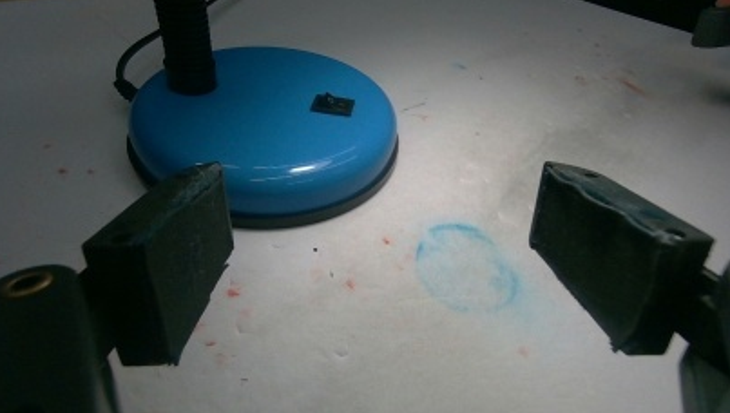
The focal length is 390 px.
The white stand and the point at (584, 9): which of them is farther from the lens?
No white stand in this image.
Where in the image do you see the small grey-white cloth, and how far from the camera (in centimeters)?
Not in view.
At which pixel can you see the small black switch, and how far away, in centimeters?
(330, 102), 20.9 centimetres
